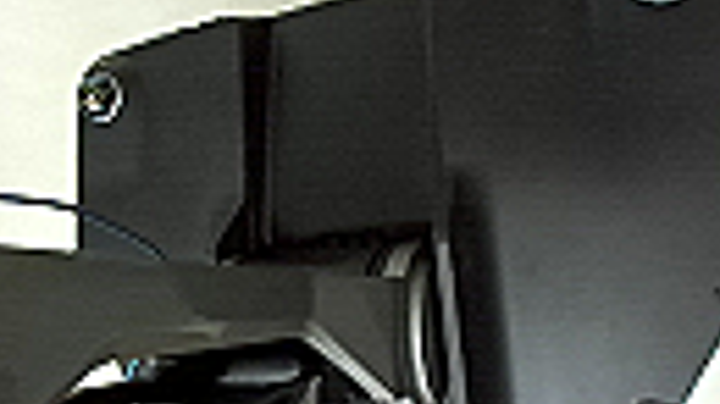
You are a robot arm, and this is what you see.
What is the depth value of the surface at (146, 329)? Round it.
21 centimeters, roughly.

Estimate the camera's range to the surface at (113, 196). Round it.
It's about 55 centimeters away.

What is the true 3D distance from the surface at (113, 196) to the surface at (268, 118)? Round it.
Straight line: 19 centimeters.

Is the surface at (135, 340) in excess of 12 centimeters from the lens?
Yes.

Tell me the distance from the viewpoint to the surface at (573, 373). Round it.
That's 35 centimeters.

